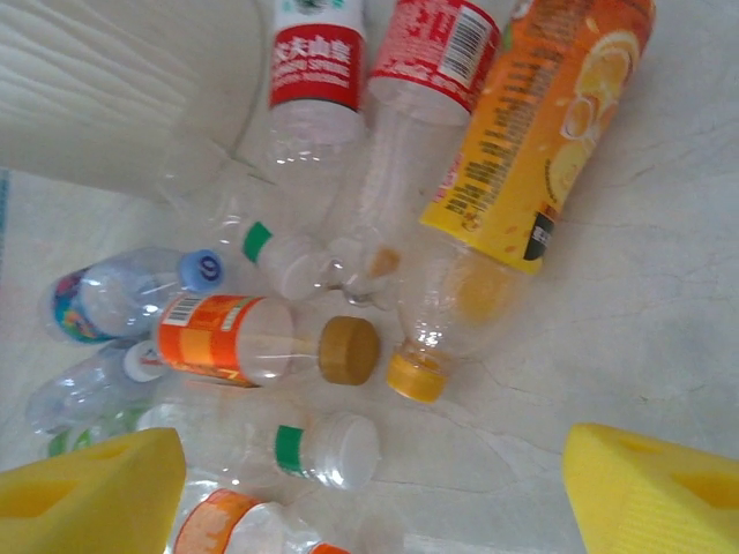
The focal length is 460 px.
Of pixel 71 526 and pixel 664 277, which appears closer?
pixel 71 526

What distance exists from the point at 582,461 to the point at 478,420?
0.549ft

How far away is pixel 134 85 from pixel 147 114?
23mm

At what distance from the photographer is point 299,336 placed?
11.90 inches

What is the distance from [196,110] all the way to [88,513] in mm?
339

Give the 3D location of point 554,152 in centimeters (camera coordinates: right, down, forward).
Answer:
(8.1, -5.4, 19.2)

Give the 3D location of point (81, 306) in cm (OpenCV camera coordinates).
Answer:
(-23.2, 2.3, 36.9)

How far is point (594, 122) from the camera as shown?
193 millimetres

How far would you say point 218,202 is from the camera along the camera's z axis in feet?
0.999

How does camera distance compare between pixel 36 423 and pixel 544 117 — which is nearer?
pixel 544 117

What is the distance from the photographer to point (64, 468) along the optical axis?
73 mm

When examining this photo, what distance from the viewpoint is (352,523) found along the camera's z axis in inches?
11.08

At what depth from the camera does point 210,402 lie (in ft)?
1.203

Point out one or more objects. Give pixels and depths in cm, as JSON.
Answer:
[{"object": "orange juice bottle", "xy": [531, 150], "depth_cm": 19.2}]

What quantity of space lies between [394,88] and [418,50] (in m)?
0.021

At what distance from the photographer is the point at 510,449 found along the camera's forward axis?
0.770 ft

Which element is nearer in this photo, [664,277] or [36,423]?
[664,277]

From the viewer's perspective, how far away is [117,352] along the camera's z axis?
0.377 meters
